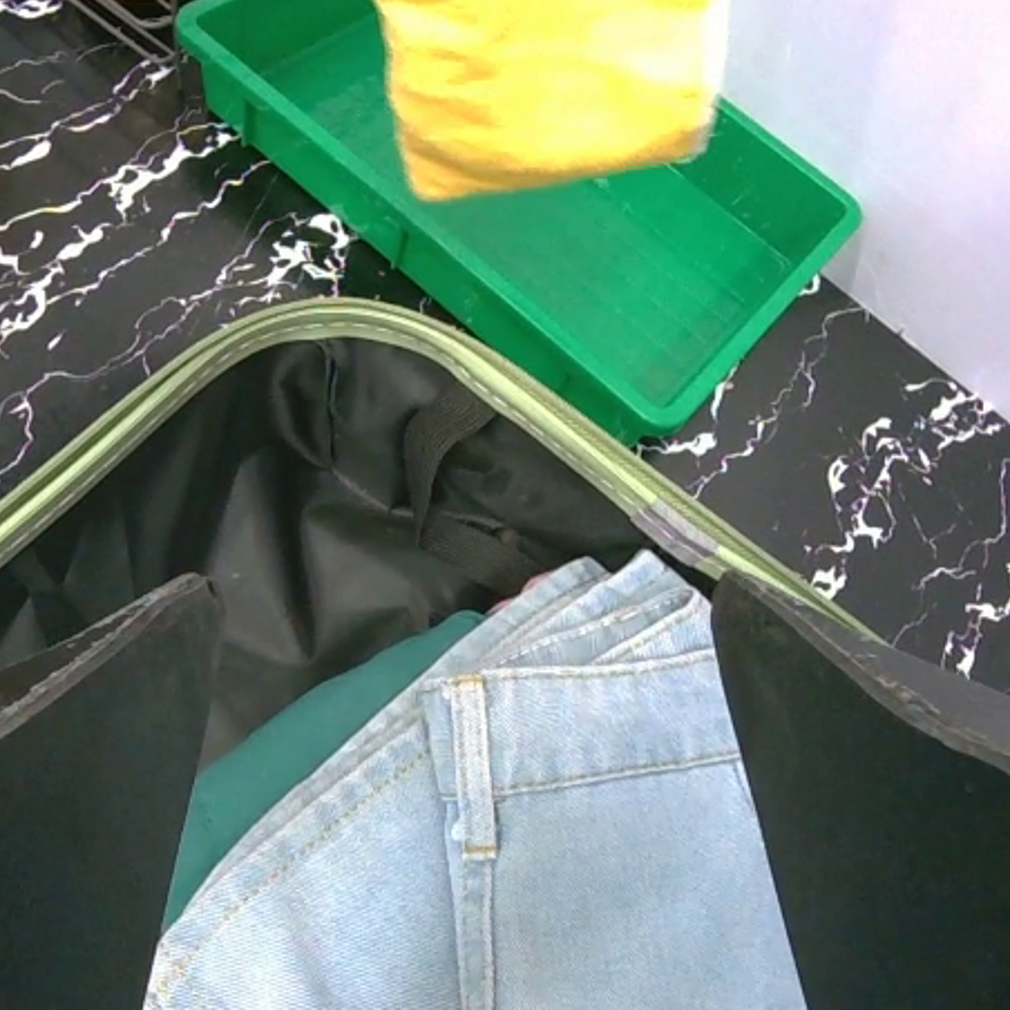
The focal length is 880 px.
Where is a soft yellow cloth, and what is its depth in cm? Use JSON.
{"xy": [550, 59], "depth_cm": 29.4}
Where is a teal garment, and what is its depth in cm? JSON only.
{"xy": [293, 742], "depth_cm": 32.1}
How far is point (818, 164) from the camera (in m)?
0.564
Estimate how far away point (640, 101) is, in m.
0.297
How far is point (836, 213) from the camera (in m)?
0.560
